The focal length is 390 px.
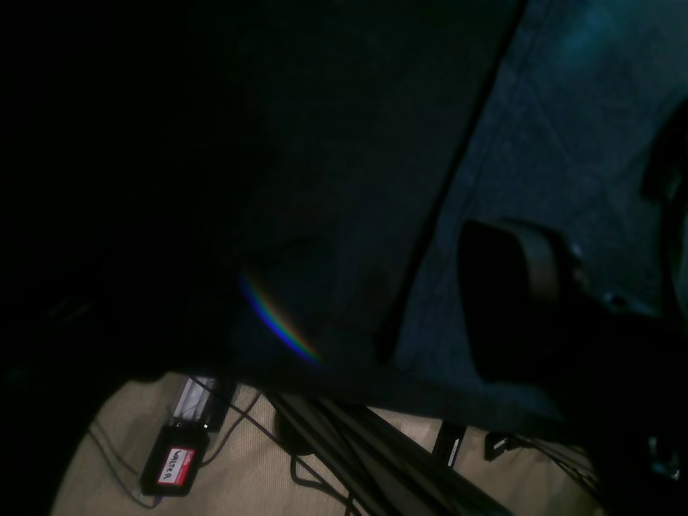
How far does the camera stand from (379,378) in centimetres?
17.2

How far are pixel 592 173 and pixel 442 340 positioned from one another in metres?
0.159

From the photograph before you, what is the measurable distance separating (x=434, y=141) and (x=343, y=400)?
118 mm

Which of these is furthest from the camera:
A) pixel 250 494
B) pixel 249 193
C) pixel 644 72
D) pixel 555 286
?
pixel 250 494

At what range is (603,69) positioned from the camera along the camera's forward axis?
245 mm

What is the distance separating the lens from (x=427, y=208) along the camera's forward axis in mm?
175

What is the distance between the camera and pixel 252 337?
137 mm

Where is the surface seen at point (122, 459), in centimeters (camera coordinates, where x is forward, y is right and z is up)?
(76.9, -45.0, -40.9)

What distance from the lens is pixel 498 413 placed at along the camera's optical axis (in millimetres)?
229

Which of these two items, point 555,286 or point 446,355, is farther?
point 446,355

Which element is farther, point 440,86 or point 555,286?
point 440,86

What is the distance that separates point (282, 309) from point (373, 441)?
11.95 inches

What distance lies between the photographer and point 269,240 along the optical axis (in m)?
0.136

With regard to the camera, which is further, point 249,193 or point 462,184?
point 462,184

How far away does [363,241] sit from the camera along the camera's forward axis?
0.158 metres

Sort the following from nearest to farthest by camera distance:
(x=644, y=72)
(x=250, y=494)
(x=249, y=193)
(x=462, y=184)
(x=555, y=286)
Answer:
(x=555, y=286)
(x=249, y=193)
(x=462, y=184)
(x=644, y=72)
(x=250, y=494)

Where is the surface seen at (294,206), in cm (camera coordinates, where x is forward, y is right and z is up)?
(13.9, -1.8, 1.9)

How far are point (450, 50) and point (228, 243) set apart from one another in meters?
0.128

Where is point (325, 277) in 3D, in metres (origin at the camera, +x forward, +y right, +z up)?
(0.150, -0.007, -0.008)

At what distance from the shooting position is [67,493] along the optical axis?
2.369 ft

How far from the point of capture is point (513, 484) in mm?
1747

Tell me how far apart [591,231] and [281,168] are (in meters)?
0.226

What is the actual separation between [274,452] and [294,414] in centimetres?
60.8
